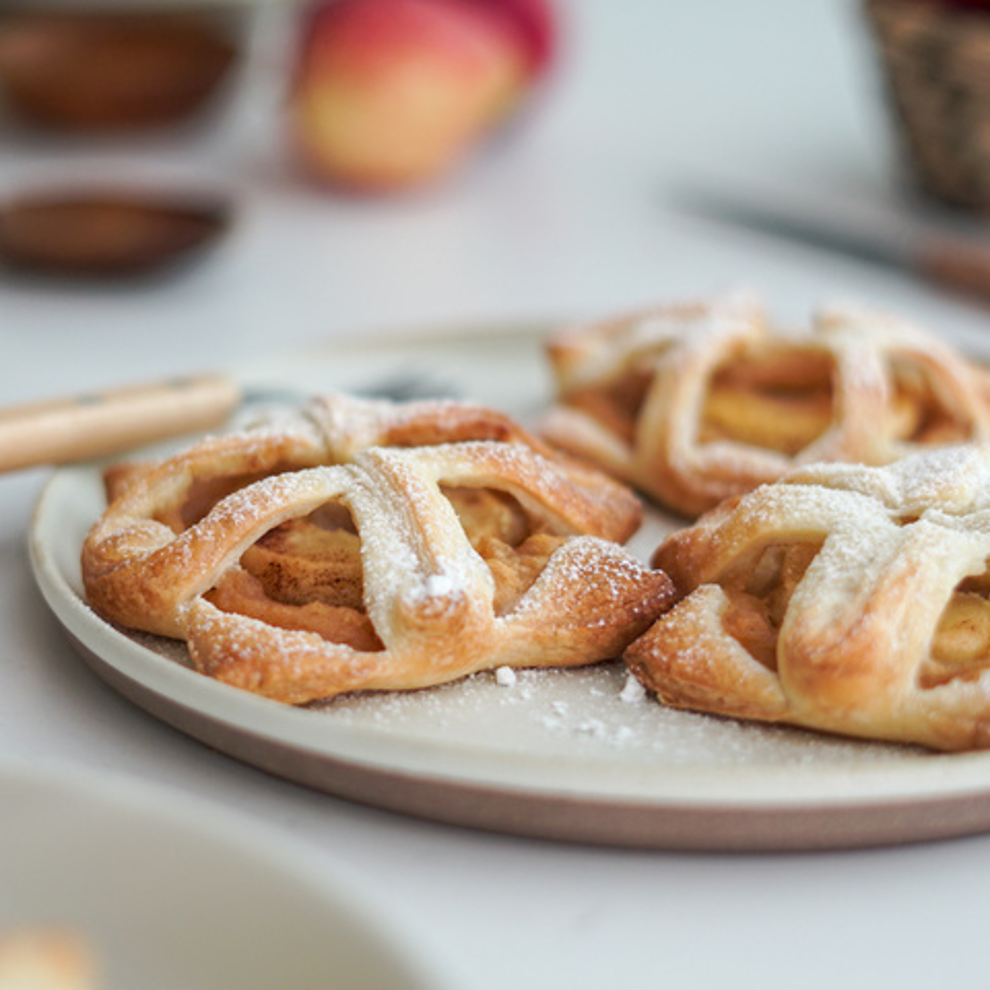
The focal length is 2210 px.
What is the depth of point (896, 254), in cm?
60.8
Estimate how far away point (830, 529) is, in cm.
36.2
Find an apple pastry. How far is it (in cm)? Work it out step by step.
Position in the image: (372, 553)
Opposite edges: (83, 549), (669, 582)
Size in pixels = sqrt((669 - 83)^2 + (582 - 549)^2) = 587 px
Actual size: about 9.9 cm
Depth = focal length * actual size / size in pixels = 2210 * 9.9 / 587 = 37.3 cm
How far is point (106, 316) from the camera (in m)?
0.571
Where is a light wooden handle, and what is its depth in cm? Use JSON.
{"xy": [42, 434], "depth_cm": 41.1}
